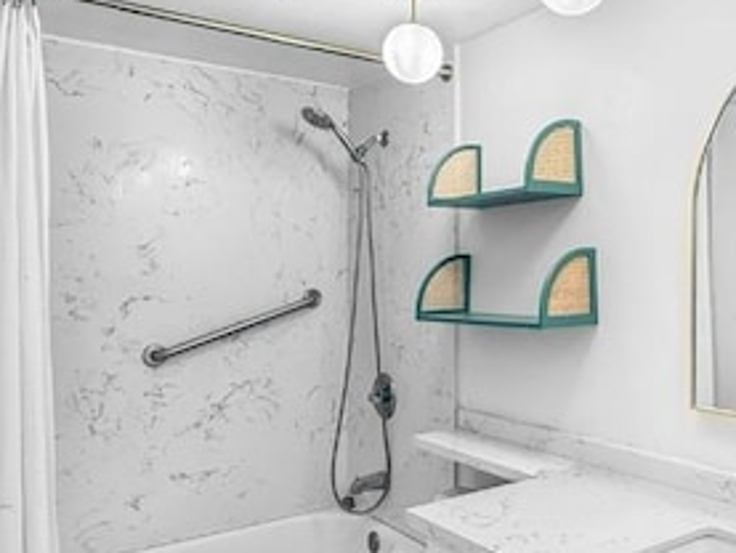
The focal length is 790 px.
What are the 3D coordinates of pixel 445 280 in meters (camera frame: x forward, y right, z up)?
(2.56, 0.26, -0.02)

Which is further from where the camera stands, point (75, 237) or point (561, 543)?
point (75, 237)

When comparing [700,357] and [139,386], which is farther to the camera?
[139,386]

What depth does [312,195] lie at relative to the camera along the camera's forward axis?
326cm

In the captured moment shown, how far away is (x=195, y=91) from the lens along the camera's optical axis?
3.06m

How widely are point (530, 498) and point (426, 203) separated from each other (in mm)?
1209

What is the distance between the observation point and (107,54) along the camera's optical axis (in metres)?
2.94

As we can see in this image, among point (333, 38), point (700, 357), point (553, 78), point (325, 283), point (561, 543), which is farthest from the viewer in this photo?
point (325, 283)

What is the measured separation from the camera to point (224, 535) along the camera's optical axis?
9.78 feet

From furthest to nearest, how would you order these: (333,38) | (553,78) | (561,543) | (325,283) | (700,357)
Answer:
(325,283) > (333,38) > (553,78) > (700,357) > (561,543)

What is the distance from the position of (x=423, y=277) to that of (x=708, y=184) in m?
1.23

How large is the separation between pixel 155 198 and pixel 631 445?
187cm

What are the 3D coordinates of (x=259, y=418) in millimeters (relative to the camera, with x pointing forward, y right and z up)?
(3108, -397, -557)

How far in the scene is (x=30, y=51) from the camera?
2.31m

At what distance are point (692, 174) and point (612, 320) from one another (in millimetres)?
431

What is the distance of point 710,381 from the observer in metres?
1.69

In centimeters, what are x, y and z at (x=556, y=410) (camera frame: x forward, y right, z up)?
(217, 54, -38)

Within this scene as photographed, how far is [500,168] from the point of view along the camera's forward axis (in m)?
2.47

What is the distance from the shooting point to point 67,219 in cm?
284

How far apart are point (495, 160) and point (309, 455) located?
143 centimetres

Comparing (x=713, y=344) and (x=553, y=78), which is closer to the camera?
(x=713, y=344)

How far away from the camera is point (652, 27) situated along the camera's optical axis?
1921mm

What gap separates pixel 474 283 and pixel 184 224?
1.09m
